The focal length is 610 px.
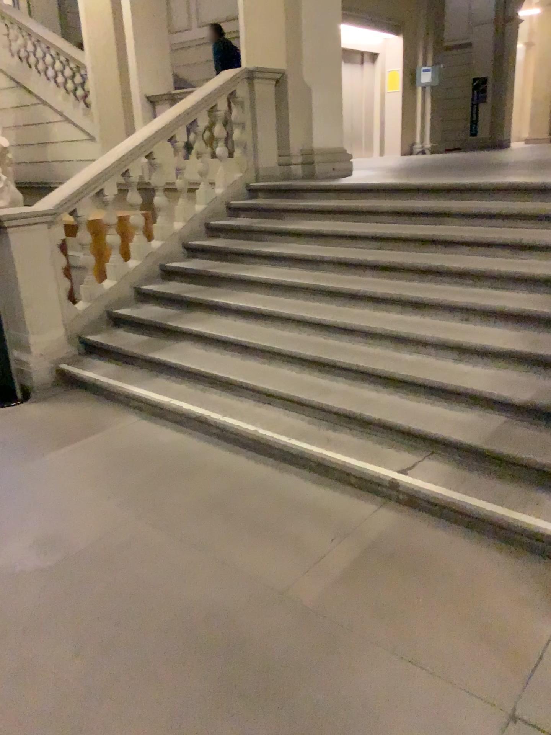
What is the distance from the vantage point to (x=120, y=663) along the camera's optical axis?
2.08 m

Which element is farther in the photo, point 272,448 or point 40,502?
point 272,448

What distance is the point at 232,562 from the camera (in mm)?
2555

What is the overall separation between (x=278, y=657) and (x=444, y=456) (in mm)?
1405

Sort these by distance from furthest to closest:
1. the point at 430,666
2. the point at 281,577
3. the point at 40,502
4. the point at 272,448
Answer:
the point at 272,448, the point at 40,502, the point at 281,577, the point at 430,666

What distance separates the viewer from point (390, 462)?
3082 mm

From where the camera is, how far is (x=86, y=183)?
4859mm

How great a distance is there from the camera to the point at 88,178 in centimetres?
488

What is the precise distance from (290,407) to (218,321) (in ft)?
3.33

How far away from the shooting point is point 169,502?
9.92 feet

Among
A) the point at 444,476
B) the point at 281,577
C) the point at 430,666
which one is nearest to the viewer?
the point at 430,666

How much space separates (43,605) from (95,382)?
2246 millimetres

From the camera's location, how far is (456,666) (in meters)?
2.01

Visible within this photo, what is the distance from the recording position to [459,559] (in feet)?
8.23

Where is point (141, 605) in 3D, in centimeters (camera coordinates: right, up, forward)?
(-51, -95, 234)

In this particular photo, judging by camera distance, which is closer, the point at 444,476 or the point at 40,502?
the point at 444,476

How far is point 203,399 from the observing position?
12.8 feet

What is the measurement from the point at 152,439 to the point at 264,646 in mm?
1818

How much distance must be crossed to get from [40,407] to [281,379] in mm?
1788

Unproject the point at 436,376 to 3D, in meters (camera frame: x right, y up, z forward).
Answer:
(0.87, -0.09, 3.26)

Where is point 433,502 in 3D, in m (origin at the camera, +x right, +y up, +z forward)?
(0.74, -0.67, 2.83)

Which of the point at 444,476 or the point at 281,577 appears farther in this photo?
the point at 444,476

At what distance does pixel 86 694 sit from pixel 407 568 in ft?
4.20
